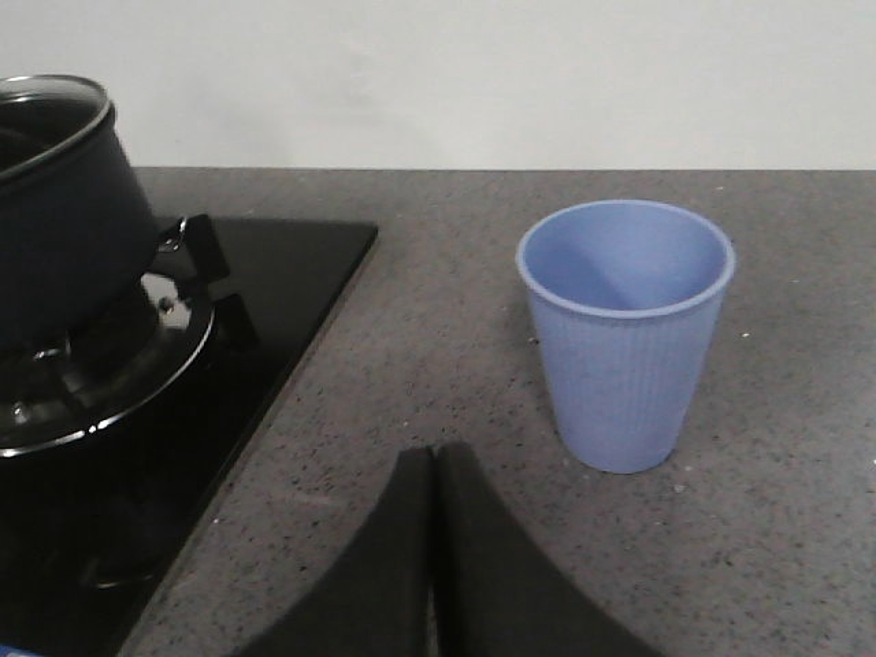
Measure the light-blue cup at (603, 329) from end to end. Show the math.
True size: about 11.6 cm
Edge pixels: (566, 444), (645, 201)
Apparent size = sqrt((645 - 566)^2 + (444 - 201)^2) = 256 px
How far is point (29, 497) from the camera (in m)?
0.341
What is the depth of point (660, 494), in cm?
30.3
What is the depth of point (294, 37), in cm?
54.5
